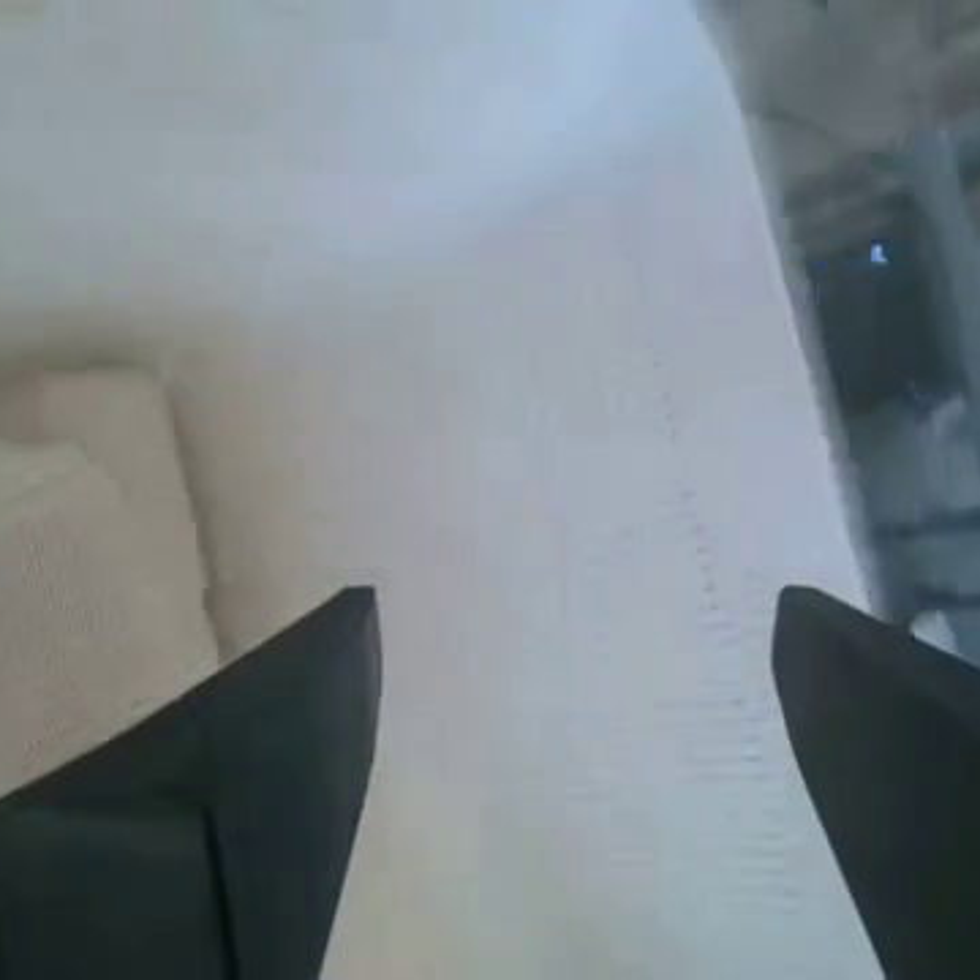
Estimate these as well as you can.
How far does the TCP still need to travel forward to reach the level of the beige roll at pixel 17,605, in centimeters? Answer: Around 9.9 cm to go.
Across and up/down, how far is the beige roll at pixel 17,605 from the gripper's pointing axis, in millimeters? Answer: Go 126 mm to the left and 49 mm down.
